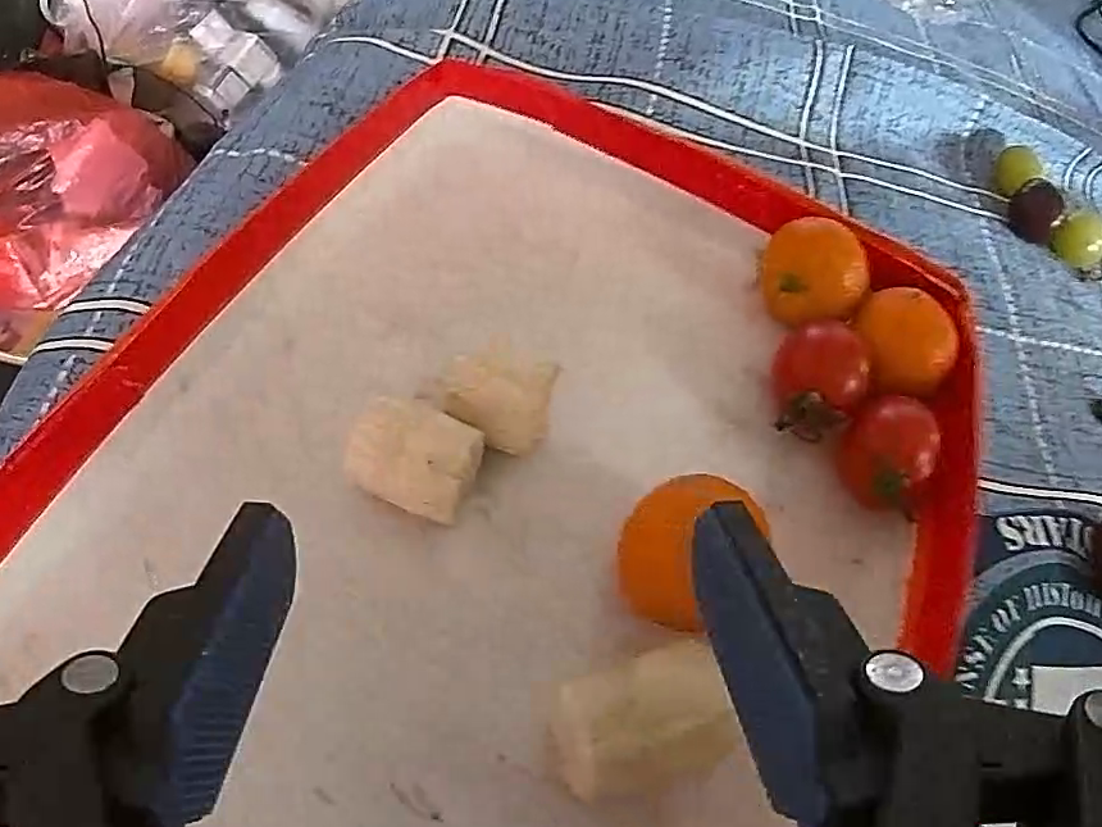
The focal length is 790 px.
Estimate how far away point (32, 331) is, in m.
0.597
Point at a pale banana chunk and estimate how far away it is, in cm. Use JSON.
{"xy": [413, 457], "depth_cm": 17.7}
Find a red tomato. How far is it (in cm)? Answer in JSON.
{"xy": [819, 364], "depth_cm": 20.4}
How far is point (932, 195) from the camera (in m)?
0.303
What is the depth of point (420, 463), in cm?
17.7
